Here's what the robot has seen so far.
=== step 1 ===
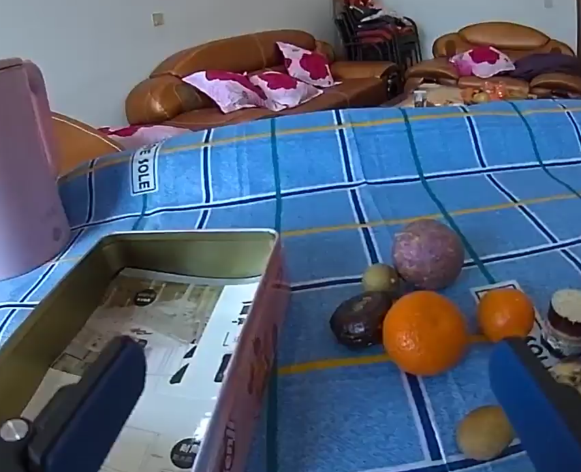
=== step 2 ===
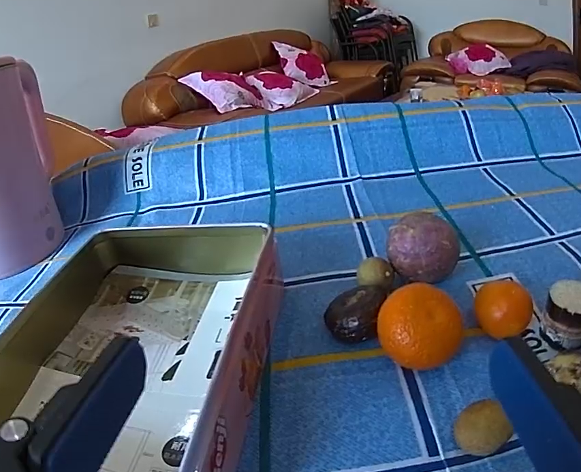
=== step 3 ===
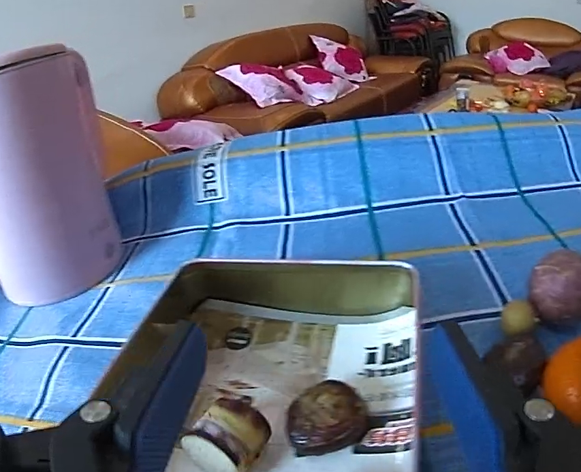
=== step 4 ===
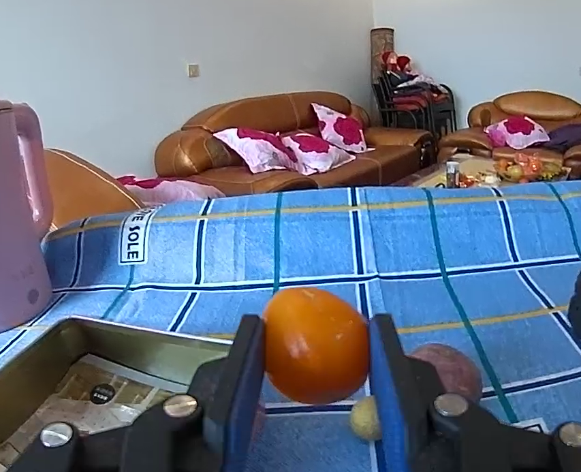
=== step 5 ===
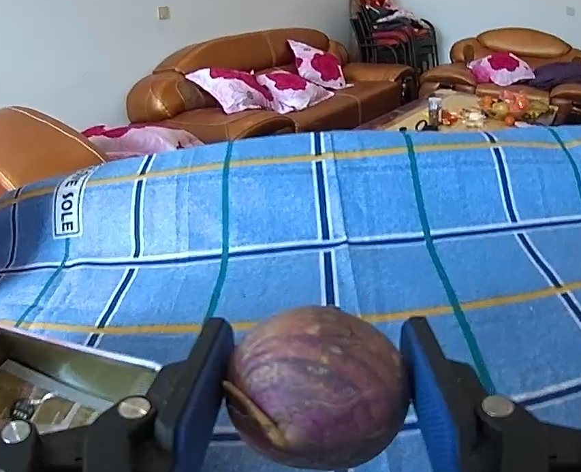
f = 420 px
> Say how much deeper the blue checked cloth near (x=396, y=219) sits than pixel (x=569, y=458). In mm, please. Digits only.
259
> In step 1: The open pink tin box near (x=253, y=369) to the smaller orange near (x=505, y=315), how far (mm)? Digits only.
142
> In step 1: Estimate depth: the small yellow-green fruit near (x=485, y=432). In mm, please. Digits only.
156
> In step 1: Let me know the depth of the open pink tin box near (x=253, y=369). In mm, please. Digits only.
207
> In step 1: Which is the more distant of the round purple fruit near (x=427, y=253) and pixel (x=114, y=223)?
pixel (x=114, y=223)
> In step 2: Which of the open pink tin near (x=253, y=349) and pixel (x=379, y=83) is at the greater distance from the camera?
pixel (x=379, y=83)
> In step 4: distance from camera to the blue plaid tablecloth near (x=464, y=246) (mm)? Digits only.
382
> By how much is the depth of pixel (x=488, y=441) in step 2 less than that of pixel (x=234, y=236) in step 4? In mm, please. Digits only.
263
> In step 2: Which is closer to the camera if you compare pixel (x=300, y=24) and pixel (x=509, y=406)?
pixel (x=509, y=406)
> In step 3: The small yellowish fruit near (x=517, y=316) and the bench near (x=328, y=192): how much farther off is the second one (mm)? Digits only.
187
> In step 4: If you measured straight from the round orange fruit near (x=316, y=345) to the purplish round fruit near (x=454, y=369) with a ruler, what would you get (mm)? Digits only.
117
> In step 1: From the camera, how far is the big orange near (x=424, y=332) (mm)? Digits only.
201
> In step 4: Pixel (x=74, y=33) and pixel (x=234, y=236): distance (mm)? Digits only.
2228
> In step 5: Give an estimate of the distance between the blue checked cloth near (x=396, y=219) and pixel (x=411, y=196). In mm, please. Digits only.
24
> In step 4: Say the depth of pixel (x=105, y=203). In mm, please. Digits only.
1050
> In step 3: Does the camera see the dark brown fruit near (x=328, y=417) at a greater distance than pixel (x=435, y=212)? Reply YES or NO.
NO.
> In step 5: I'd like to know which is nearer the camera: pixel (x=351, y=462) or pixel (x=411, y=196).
pixel (x=351, y=462)
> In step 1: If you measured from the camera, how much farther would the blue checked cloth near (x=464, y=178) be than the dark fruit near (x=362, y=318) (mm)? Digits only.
189
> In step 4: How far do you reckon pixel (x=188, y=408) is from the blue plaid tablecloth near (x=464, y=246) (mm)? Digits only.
359
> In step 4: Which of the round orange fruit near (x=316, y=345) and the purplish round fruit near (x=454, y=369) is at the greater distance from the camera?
purplish round fruit
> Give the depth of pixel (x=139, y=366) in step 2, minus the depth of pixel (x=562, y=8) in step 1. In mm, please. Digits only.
-2826
